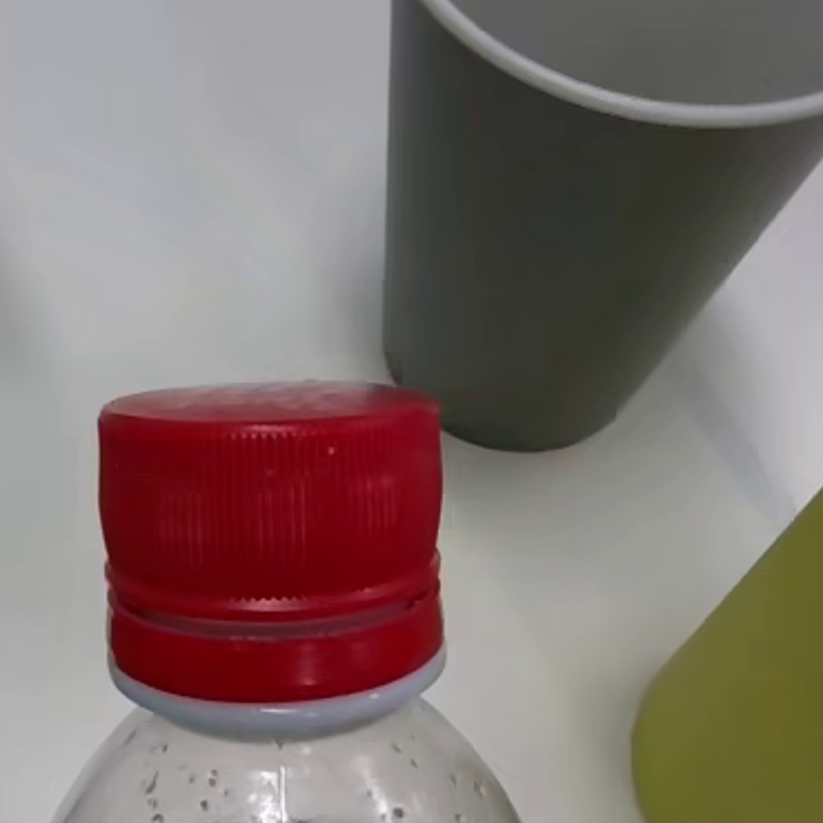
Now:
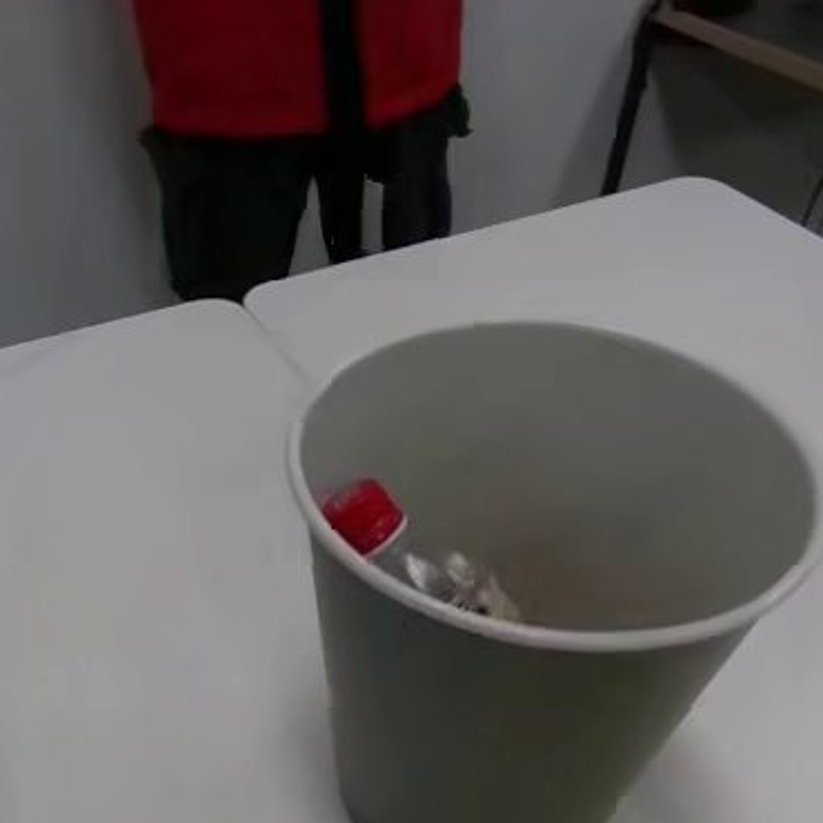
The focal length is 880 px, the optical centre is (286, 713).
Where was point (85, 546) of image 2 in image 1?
[102, 87]
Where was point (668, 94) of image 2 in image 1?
out of view
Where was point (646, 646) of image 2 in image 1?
[749, 122]
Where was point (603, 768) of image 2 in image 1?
[664, 300]
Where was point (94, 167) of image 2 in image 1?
out of view
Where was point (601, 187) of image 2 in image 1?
out of view
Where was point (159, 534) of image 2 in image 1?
[183, 75]
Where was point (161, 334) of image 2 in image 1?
out of view
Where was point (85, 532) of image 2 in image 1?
[100, 70]
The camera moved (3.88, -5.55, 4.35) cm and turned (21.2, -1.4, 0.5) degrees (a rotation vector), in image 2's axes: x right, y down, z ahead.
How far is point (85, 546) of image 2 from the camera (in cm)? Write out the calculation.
Same point in image 1: (102, 87)
Lens distortion: too large to triangulate
Depth by eye ~ 64.2 cm
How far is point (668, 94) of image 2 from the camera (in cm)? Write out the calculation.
Same point in image 1: out of view, so can't triangulate
Depth by eye ~ 180.1 cm
